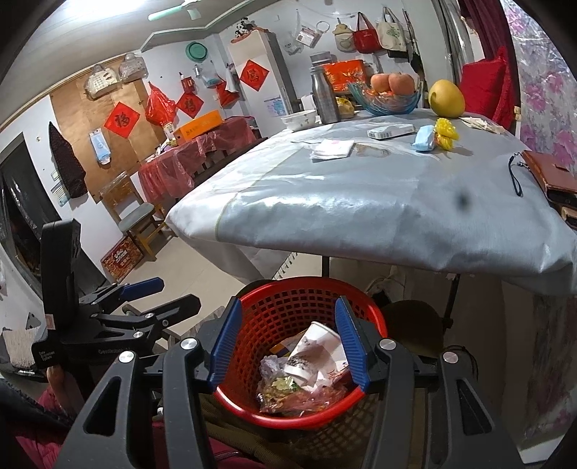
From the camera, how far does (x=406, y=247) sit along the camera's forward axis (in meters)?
0.177

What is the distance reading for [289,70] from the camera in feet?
7.357

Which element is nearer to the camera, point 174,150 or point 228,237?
point 228,237

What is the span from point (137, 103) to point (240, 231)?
2.762 m

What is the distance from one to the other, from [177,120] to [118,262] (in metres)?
1.875

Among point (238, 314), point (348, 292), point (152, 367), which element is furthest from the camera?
point (348, 292)

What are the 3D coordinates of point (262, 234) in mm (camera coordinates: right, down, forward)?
(-34, -13, 272)

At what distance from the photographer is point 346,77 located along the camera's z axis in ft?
5.851

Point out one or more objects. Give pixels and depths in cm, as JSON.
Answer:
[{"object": "blue wrapper", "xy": [423, 139], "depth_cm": 30.7}, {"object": "crumpled paper cup", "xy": [313, 347], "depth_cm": 25.2}, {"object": "red plastic basket", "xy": [259, 310], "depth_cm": 29.4}, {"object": "white tissue", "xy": [331, 149], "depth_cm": 41.9}, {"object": "yellow wrapper", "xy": [445, 133], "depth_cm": 28.2}]

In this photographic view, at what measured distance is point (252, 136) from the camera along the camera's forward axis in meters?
2.067

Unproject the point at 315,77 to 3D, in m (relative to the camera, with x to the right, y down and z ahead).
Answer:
(0.086, -0.566, 0.591)

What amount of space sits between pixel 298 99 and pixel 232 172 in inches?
102.22

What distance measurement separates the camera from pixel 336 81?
185.4cm

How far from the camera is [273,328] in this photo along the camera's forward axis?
1.037ft

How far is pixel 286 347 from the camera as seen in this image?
12.24 inches

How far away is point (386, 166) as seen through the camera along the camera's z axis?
0.996 ft

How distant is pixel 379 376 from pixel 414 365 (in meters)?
0.015

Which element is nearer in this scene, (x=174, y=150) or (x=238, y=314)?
(x=238, y=314)
